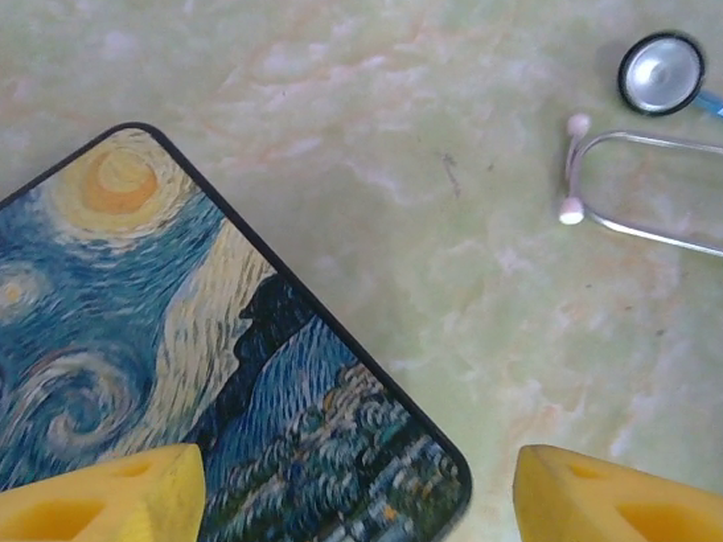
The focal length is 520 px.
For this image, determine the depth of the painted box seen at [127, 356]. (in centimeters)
16.0 centimeters
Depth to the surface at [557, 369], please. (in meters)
0.255 meters
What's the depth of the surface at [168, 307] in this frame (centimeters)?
16.6 centimeters
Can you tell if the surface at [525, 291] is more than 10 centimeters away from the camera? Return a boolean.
true
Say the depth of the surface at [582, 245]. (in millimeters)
277 millimeters
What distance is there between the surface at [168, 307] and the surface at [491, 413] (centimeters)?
15.7 centimeters
